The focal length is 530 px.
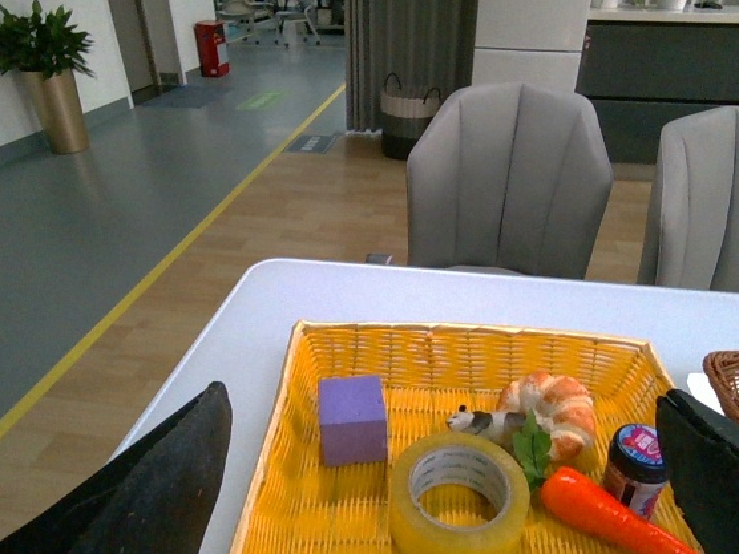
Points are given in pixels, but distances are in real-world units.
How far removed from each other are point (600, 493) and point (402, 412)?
0.668 ft

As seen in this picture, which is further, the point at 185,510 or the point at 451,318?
the point at 451,318

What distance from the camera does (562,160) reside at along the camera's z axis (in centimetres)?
104.3

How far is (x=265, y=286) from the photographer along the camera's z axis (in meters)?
0.804

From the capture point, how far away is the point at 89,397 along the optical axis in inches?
65.84

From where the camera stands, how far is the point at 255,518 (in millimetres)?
389

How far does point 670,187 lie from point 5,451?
1.788m

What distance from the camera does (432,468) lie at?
451 mm

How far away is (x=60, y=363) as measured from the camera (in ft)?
5.863

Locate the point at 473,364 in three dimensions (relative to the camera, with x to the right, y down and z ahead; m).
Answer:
(0.114, 0.096, 0.573)

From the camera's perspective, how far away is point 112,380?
1743 millimetres

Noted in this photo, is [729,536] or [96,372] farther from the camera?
[96,372]

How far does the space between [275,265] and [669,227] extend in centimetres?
72.3

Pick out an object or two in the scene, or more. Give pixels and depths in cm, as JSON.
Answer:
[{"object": "tape", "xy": [459, 506], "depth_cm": 45.2}]

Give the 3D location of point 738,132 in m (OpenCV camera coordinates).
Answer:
(0.695, -0.273, 0.971)

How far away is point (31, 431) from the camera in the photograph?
155.9 centimetres

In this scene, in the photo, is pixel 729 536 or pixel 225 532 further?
pixel 225 532

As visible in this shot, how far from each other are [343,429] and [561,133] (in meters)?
0.816
